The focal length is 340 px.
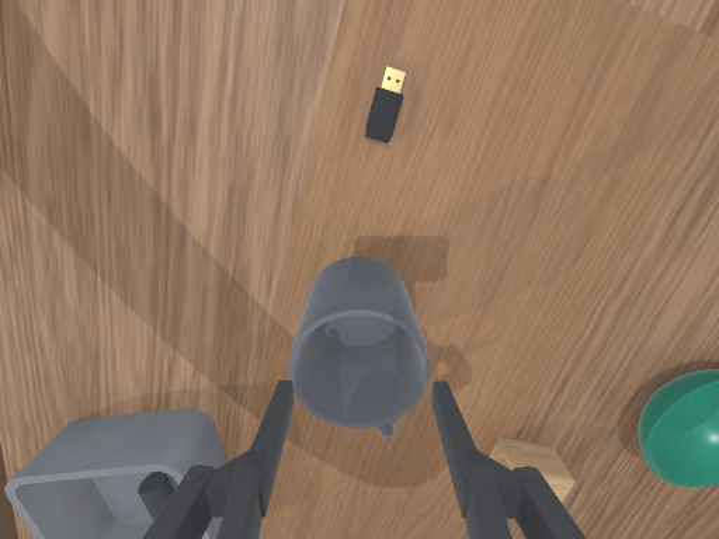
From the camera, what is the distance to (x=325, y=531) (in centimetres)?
35.4

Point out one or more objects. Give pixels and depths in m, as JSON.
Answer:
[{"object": "block", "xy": [538, 458], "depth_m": 0.295}, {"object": "mug", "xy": [358, 350], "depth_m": 0.265}, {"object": "USB stick", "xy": [385, 105], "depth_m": 0.203}, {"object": "bin", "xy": [111, 455], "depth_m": 0.256}, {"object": "plug", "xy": [155, 491], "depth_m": 0.297}, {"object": "bowl", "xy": [683, 430], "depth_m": 0.305}]

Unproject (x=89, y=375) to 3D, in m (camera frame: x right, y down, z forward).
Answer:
(-0.226, 0.089, 0.282)

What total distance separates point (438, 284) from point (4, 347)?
350 millimetres

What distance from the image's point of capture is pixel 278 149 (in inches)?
8.69

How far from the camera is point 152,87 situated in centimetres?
20.7

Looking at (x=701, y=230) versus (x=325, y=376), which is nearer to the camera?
(x=325, y=376)

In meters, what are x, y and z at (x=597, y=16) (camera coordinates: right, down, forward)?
(0.138, -0.147, 0.196)

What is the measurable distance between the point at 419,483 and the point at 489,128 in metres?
0.322

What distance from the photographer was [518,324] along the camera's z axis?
10.57 inches

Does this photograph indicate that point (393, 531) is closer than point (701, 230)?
No

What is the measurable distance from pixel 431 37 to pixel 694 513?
0.518 metres

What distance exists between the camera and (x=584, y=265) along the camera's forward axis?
25.1 centimetres

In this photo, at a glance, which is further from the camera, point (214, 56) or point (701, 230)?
point (701, 230)

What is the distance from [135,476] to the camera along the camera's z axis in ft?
1.048

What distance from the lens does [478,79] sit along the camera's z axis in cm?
20.7

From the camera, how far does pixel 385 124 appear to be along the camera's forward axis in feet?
0.678
